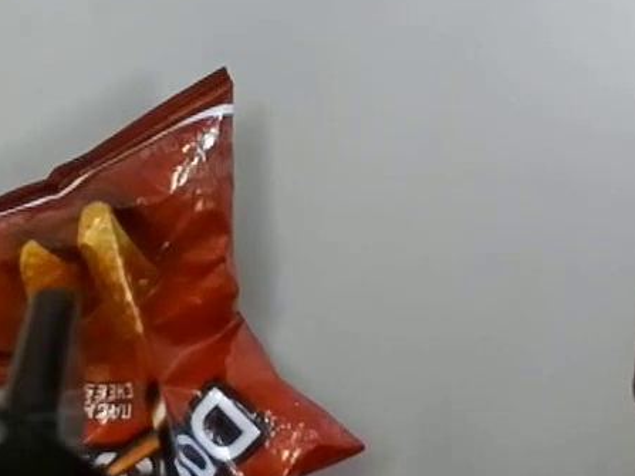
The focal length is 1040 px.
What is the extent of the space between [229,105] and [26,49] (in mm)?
74

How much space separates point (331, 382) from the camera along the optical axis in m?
0.379

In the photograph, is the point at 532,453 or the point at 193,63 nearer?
the point at 193,63

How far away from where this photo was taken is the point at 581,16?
1.206 ft

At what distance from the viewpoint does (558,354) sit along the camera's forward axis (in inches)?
15.50

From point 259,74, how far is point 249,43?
0.011 meters

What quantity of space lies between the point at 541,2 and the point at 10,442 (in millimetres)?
294

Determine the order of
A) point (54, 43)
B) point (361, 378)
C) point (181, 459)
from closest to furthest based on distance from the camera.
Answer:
point (181, 459) → point (54, 43) → point (361, 378)

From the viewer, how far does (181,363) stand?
1.061ft

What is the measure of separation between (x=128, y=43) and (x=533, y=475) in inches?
8.54

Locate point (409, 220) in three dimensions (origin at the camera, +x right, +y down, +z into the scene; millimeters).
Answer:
(31, -6, 372)

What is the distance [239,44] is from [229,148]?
0.046m

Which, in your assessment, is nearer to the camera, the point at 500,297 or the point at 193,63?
the point at 193,63

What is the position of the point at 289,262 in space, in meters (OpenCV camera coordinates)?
(-0.011, 0.008, 0.366)

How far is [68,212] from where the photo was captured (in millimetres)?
296

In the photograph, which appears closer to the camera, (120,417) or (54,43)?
(120,417)

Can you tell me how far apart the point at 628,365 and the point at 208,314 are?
166 millimetres

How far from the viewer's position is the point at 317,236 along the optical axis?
36.6 centimetres

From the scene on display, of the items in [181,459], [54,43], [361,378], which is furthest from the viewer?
[361,378]

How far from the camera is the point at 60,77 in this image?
338mm

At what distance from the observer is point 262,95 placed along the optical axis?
1.155 feet

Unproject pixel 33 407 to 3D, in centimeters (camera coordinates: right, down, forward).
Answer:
(-3.4, 2.0, 12.1)

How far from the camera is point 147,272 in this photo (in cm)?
30.1
